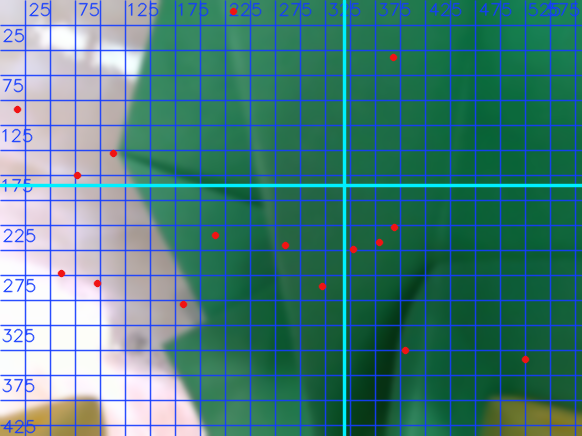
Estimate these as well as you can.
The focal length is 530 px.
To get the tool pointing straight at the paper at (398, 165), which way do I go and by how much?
right by 0.7 inches; up by 1.7 inches

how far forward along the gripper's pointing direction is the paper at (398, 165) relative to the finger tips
0.6 inches

